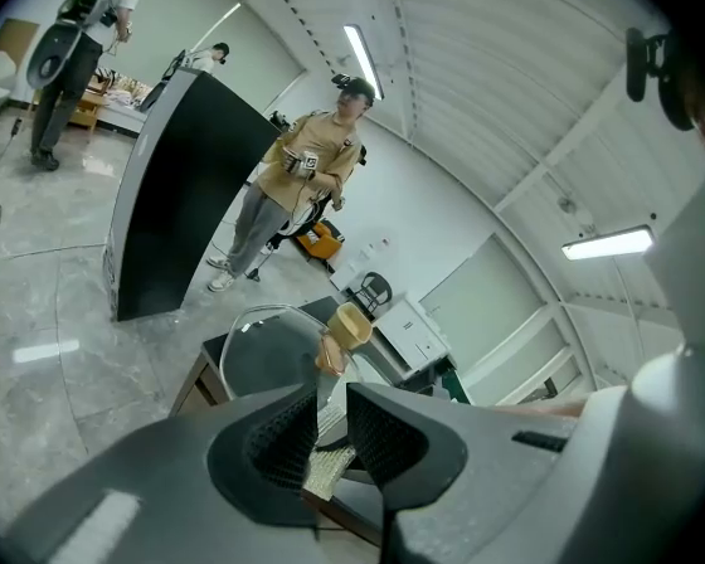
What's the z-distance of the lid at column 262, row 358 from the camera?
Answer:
It's roughly 25.6cm from the lens.
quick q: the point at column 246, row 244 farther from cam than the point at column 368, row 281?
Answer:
No
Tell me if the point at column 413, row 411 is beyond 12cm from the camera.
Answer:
No
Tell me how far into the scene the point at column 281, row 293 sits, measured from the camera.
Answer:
It's roughly 183.7cm from the lens.
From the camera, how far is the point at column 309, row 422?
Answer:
Estimated at 9.0cm.
